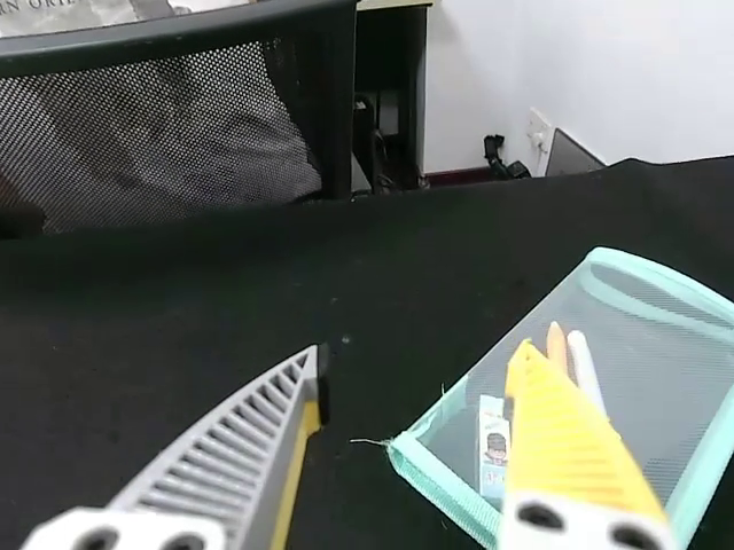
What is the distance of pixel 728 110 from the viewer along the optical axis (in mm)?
936

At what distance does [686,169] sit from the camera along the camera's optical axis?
0.51 meters

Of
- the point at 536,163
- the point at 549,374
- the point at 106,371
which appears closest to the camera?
the point at 549,374

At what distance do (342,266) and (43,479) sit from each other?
0.786ft

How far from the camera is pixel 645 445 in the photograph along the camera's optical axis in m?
0.28

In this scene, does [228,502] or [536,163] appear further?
[536,163]

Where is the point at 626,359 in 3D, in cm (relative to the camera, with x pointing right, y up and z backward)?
(17.0, -5.7, -32.8)

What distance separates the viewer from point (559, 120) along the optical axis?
5.284 ft

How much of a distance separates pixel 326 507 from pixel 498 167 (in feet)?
6.01

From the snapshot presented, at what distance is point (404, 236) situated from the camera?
0.45 metres

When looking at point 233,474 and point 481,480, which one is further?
point 481,480

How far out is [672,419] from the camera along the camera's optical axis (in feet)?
0.96

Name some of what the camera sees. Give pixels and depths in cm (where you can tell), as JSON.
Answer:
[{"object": "mesh-backed chair", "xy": [162, 127]}, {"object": "white wall", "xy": [595, 69], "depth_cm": 136.7}]

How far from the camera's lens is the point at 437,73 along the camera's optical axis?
197.8 cm

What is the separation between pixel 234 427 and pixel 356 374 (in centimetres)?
24.0

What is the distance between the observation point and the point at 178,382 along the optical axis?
0.34 metres

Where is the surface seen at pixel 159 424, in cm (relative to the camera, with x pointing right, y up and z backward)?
(-11.6, -9.2, -31.1)

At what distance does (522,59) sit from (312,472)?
185.8cm
